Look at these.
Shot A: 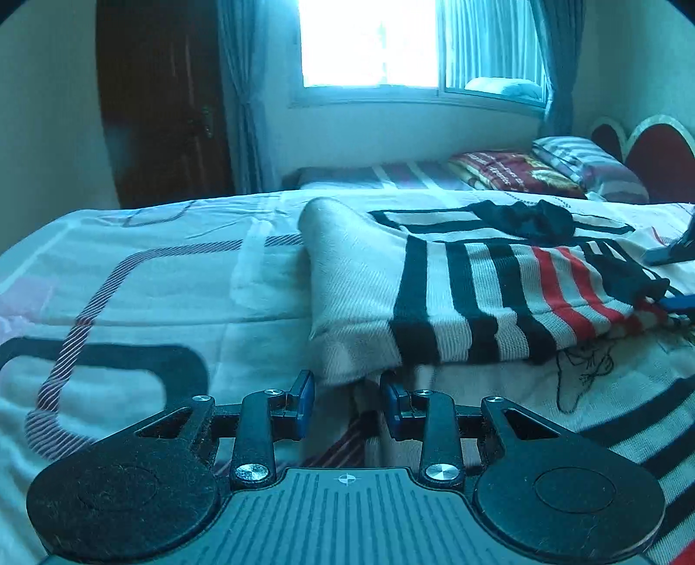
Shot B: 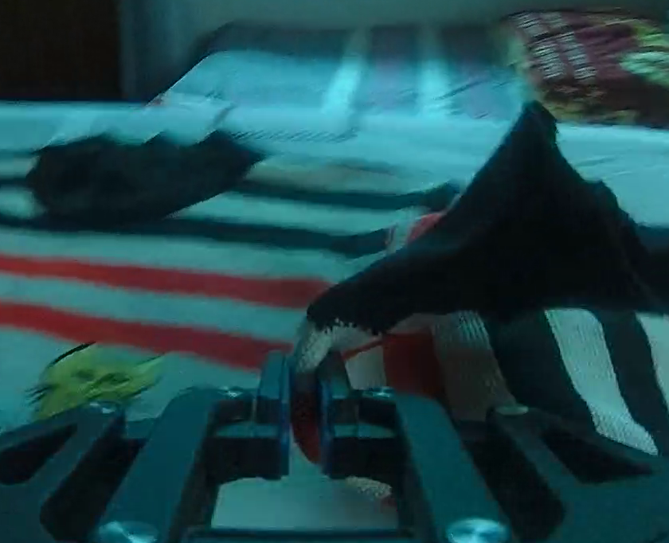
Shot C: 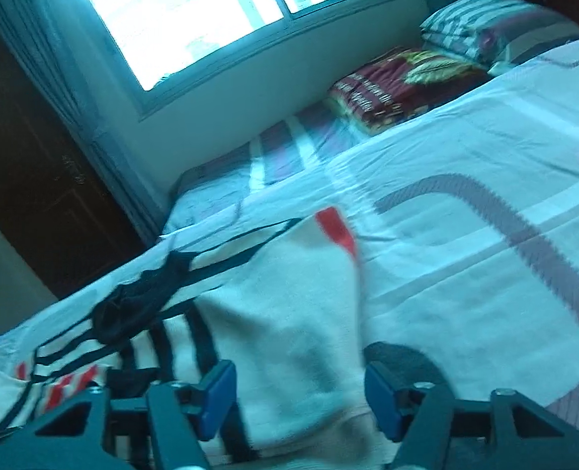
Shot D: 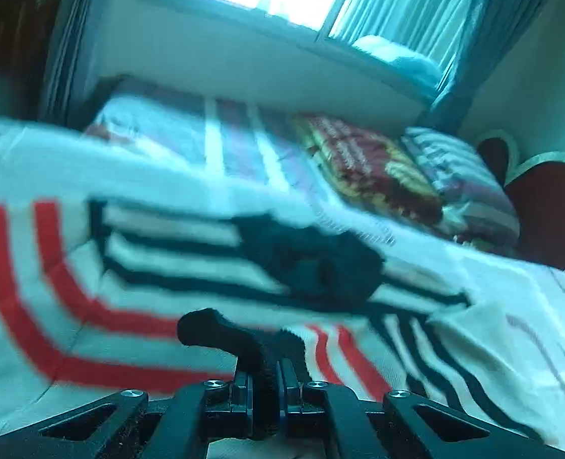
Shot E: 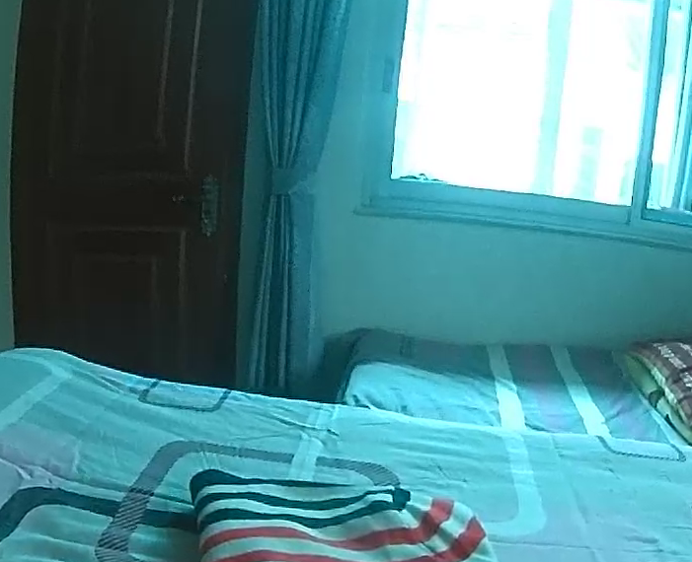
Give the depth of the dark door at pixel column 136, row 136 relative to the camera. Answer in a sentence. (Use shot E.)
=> It's roughly 2.30 m from the lens.
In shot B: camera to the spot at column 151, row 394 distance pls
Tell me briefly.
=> Maybe 0.22 m.
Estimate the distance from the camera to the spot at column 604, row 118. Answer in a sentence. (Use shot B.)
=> The camera is 1.07 m from the spot at column 604, row 118.
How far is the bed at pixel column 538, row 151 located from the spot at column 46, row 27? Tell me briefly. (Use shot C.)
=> Around 1.96 m, point to point.
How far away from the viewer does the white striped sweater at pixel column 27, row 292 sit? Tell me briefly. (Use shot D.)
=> Roughly 0.18 m.
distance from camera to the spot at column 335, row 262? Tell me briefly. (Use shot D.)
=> About 0.33 m.
